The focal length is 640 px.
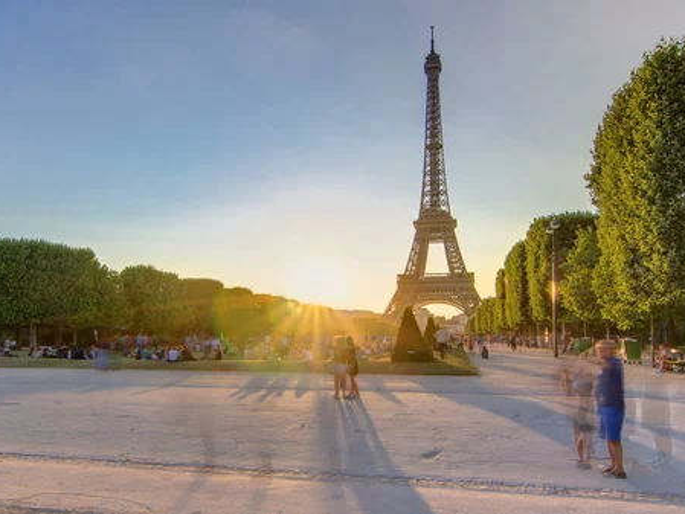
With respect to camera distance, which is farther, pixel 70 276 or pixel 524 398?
pixel 70 276

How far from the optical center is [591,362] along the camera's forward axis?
8.91 m

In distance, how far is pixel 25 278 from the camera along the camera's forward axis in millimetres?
53907

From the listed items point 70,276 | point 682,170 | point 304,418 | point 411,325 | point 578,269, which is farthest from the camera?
point 70,276

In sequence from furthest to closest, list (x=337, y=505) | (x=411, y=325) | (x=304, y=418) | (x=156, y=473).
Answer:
(x=411, y=325), (x=304, y=418), (x=156, y=473), (x=337, y=505)

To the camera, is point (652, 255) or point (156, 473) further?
point (652, 255)

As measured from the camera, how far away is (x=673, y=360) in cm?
2807

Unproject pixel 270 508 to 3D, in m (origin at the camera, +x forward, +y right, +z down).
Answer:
(6.39, -0.72, 2.53)

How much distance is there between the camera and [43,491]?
6876mm

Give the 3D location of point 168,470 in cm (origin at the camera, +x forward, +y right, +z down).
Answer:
(811, -224, 276)

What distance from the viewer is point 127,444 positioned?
9773mm

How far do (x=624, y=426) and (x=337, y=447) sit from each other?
19.4 feet

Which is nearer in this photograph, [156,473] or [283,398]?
[156,473]

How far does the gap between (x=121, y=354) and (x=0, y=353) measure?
7.01 metres

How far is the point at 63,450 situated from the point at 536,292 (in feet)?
159

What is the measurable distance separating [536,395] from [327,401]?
6.08 meters

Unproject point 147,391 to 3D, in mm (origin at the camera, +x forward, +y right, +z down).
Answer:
(18417, -5733, 3941)

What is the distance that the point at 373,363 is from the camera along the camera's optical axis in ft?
86.8

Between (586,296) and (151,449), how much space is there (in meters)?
36.8

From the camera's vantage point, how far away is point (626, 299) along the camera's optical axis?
2560 cm

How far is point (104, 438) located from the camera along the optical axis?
34.0ft

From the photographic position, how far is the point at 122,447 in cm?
952

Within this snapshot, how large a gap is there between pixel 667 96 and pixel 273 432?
64.2 feet
